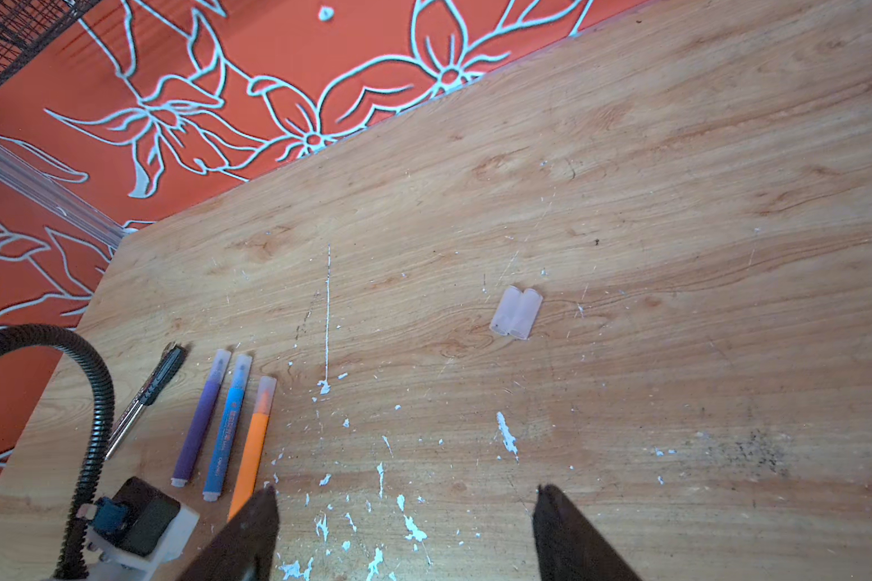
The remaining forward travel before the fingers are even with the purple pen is 22.9 cm.
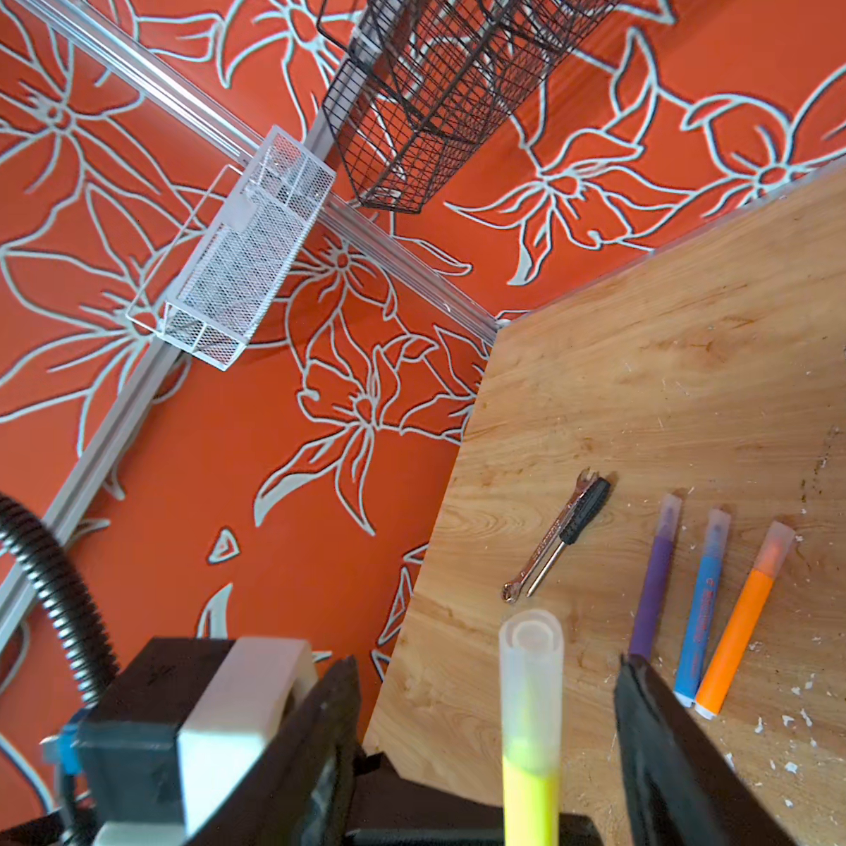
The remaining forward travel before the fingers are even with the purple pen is 24.1 cm.
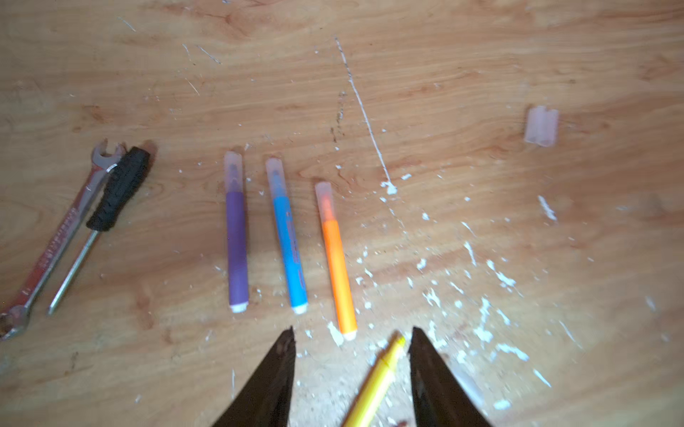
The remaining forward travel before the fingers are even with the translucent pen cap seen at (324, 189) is 15.5 cm.
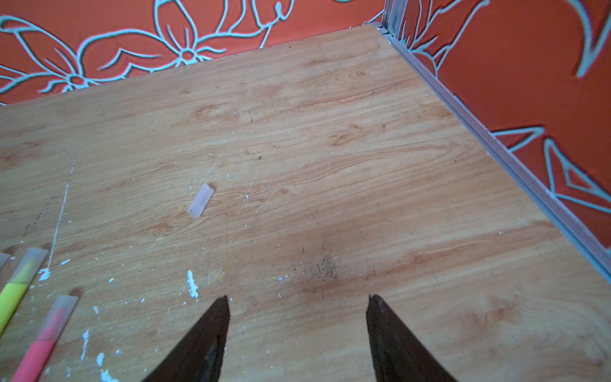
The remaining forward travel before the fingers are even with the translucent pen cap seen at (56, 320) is 6.9 cm.
